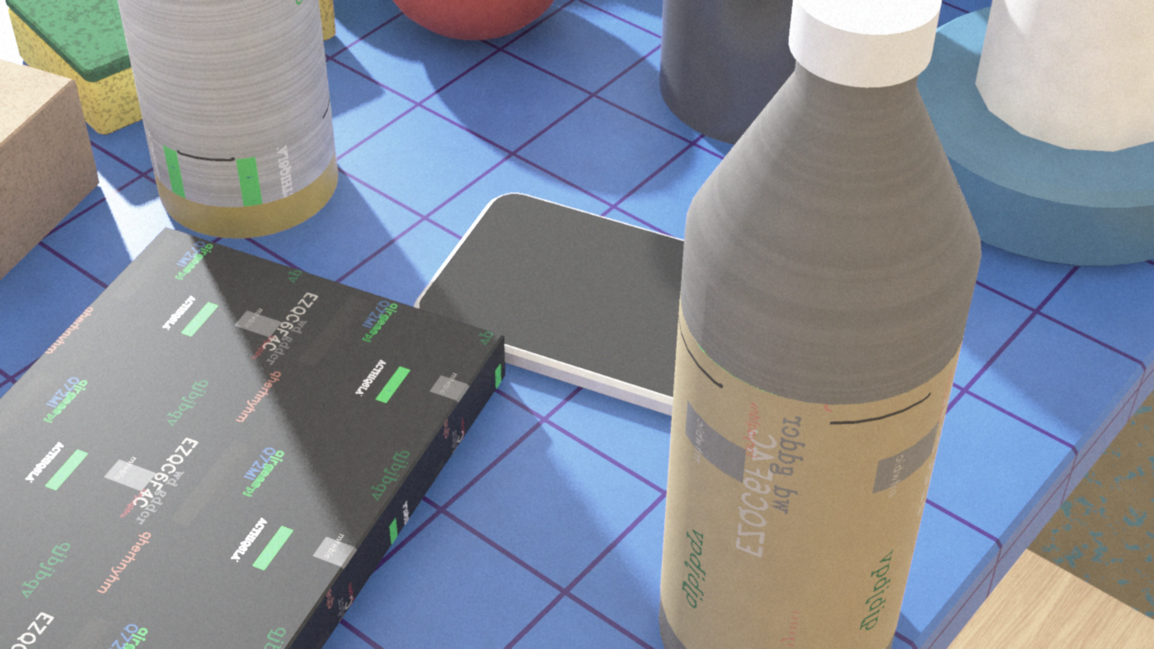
the bottle near column 816, row 347 observed depth: 0.374 m
camera depth of point column 739, row 187: 0.377 m
point column 177, row 43 depth (from camera): 0.564 m
depth reading for point column 923, row 531: 0.525 m
lens-to-point column 413, row 245 distance: 0.620 m
point column 976, row 150 range from camera: 0.606 m
